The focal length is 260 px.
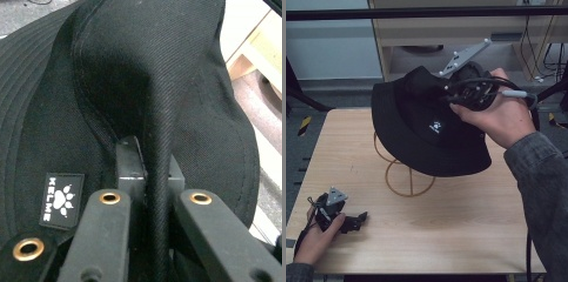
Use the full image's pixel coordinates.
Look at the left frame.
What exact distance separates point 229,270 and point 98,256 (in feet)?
0.083

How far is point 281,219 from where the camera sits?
4.576 ft

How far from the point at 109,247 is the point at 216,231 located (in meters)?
0.025

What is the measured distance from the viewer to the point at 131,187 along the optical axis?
3.17 inches

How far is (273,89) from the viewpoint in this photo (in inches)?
76.25

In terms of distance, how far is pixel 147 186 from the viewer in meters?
0.083

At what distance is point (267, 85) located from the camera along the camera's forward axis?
1.956 m

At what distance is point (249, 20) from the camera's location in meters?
1.279

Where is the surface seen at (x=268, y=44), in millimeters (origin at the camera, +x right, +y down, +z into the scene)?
(624, -479, 1316)

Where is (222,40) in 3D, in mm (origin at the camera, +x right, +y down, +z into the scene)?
(437, -543, 1422)

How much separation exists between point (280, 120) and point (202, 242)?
1995mm

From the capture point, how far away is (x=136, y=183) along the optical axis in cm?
8.1

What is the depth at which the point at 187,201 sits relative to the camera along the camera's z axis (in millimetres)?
72

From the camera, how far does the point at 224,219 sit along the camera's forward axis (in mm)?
65

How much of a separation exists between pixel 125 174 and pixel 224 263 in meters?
0.039

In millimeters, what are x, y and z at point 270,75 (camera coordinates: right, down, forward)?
(670, -339, 1389)

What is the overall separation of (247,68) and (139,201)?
196.7 cm
